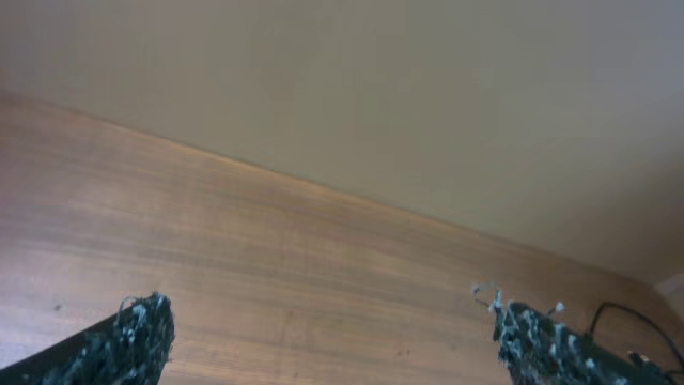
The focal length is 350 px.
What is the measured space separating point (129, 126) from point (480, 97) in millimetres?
608

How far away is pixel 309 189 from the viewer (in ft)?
2.179

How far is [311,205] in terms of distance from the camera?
0.631 metres

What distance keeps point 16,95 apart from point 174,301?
46.5 cm

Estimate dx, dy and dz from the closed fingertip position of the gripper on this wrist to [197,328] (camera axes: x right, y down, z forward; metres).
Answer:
(-0.167, 0.123, 0.303)

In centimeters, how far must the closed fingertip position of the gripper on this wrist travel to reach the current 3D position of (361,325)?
41.9

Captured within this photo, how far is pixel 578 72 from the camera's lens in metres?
0.547

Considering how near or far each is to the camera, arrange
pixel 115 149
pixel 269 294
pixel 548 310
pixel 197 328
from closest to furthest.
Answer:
pixel 197 328 < pixel 269 294 < pixel 115 149 < pixel 548 310

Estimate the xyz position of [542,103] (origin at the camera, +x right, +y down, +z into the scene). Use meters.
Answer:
(0.337, -0.152, 0.581)

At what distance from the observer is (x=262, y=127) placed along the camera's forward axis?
0.612 metres

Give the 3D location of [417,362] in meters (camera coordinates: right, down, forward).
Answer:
(0.103, 0.232, 0.474)

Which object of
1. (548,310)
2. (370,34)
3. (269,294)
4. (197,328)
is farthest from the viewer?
(548,310)

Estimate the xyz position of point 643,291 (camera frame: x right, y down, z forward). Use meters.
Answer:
(0.751, 0.244, 0.855)

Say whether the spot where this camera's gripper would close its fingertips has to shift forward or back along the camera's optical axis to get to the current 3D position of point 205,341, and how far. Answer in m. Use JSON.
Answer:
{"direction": "forward", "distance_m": 0.297}

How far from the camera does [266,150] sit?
64.1cm

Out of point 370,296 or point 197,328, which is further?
point 370,296

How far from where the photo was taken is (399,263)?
606mm

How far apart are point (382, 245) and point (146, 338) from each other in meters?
0.558

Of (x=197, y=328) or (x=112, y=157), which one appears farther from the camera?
(x=112, y=157)

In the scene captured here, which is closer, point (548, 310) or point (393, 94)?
point (393, 94)

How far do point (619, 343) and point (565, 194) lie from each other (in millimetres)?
306

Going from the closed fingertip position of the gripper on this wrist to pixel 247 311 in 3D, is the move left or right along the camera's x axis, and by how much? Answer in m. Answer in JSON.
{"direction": "left", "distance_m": 0.120}

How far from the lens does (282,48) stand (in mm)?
527

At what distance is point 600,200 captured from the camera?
71.4 cm

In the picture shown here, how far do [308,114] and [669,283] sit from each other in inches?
39.18

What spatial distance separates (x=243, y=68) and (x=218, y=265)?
305mm

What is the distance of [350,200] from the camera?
0.687 meters
